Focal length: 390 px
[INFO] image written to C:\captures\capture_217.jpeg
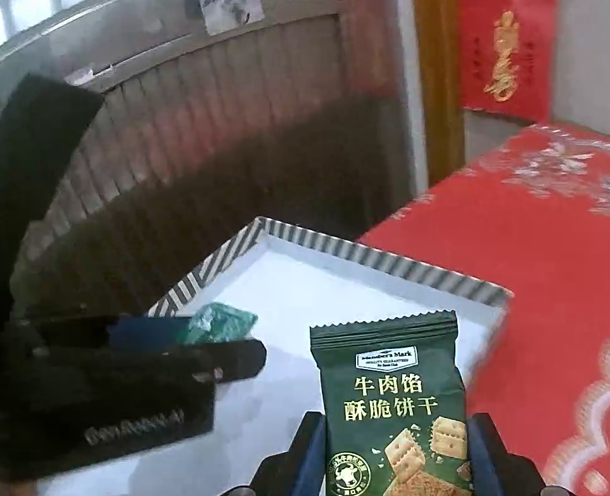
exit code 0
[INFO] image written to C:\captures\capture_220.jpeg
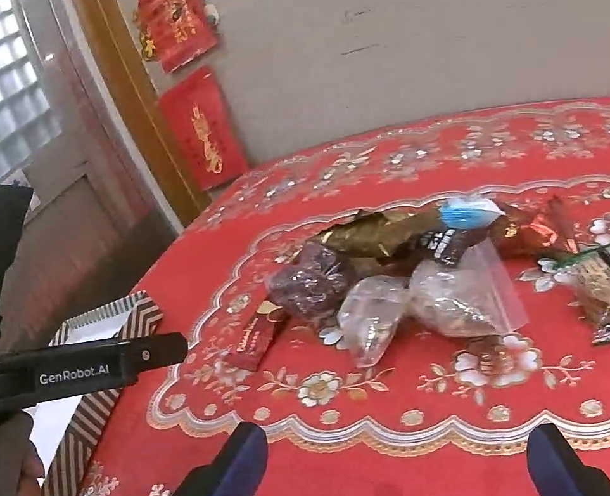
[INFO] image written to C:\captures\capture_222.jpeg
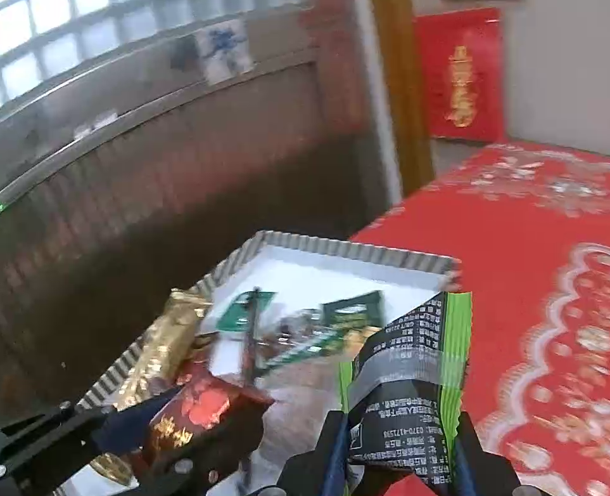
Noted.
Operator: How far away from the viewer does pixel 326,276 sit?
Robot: 37.9 cm.
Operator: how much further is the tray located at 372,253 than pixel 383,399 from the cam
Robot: 24.1 cm.
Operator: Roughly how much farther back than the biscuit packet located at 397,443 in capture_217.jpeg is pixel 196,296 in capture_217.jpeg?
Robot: 21.3 cm.
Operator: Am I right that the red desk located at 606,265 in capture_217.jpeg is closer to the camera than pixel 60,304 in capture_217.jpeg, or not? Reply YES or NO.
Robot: YES.
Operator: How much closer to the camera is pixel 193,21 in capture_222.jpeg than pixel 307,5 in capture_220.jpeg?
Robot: 14.9 cm.
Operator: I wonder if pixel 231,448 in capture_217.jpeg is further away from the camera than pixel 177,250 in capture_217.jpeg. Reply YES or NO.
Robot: NO.
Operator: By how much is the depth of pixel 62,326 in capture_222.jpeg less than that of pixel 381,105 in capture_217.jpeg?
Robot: 18.5 cm.
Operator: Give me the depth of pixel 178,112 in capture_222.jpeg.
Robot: 48.4 cm.
